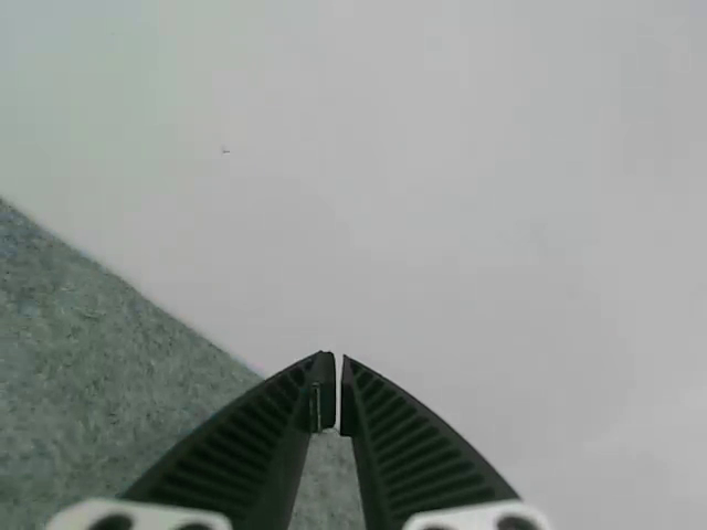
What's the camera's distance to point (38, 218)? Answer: 0.314 meters
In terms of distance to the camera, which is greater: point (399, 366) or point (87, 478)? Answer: point (399, 366)
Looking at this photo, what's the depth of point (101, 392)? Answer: 0.293 meters
